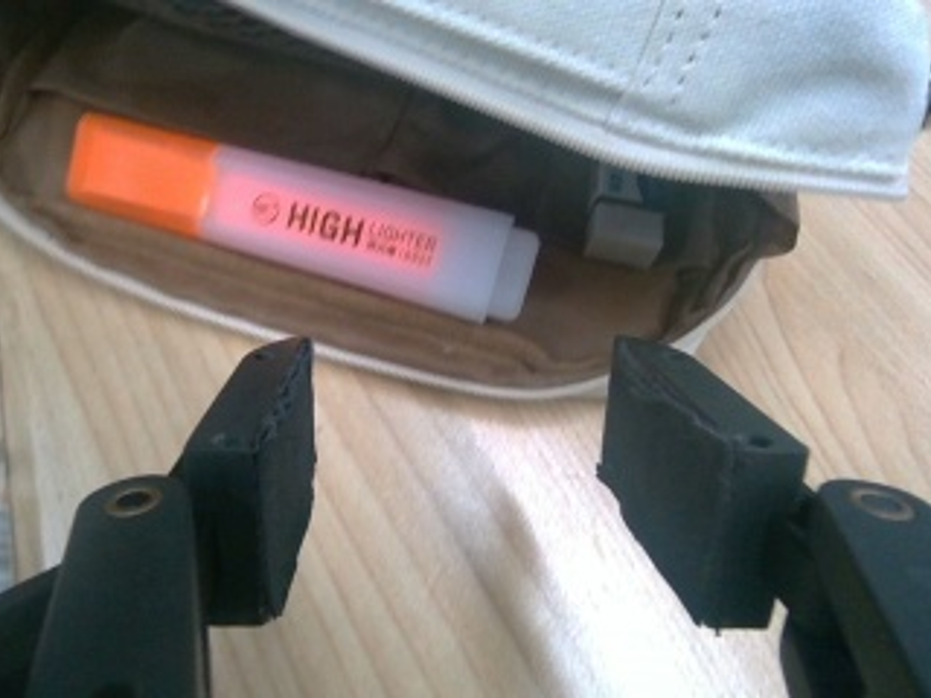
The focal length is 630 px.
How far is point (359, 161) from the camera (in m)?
0.182
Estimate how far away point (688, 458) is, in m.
0.077
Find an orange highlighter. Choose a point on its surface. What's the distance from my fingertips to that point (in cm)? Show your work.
Where the fingertips would meet: at (456, 385), depth ~ 11.2 cm
Orange highlighter: at (301, 219), depth ~ 15.0 cm
Ahead = object depth - fingertip depth = 15.0 - 11.2 = 3.8 cm
Right of the fingertips ~ -3.4 cm
Down from the fingertips ~ -3.7 cm
Distance = sqrt(ahead**2 + right**2 + down**2) = sqrt(3.8**2 + (-3.4)**2 + (-3.7)**2) = 6.3 cm
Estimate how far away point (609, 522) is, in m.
0.145
